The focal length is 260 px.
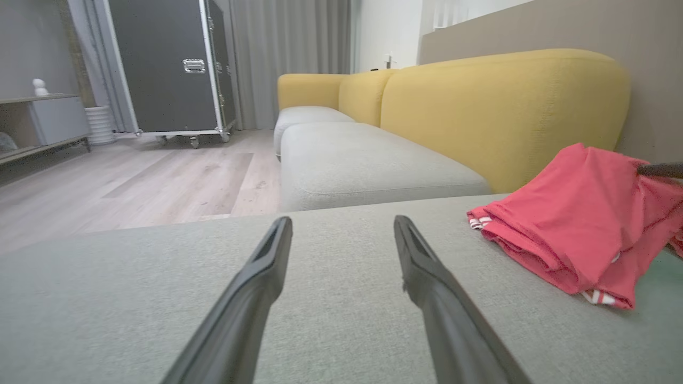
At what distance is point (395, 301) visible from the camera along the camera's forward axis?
23.3 cm

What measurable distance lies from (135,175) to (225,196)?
798mm

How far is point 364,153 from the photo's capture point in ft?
2.636

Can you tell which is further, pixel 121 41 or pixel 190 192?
pixel 121 41

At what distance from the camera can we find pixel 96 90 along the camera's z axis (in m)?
2.739

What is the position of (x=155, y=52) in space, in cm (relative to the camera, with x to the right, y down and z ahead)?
(-148.3, -120.2, 200.9)

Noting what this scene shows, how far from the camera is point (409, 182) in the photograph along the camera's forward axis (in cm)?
65.6

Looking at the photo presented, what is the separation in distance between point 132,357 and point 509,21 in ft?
4.763

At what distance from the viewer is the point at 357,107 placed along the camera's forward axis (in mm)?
2006

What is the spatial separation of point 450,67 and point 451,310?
1.143 meters

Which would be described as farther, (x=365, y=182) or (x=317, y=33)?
(x=317, y=33)

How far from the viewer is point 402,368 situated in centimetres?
18.1

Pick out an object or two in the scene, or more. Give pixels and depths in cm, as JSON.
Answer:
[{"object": "garment", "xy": [571, 224], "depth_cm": 27.7}, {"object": "black wheeled case", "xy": [166, 64], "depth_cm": 205.9}]

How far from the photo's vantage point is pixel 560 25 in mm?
823

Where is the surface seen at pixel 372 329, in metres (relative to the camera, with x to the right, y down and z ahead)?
(0.025, 0.102, 0.207)

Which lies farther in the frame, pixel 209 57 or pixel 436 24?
pixel 209 57

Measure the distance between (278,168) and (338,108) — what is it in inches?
45.79

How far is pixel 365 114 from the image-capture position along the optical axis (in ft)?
6.007
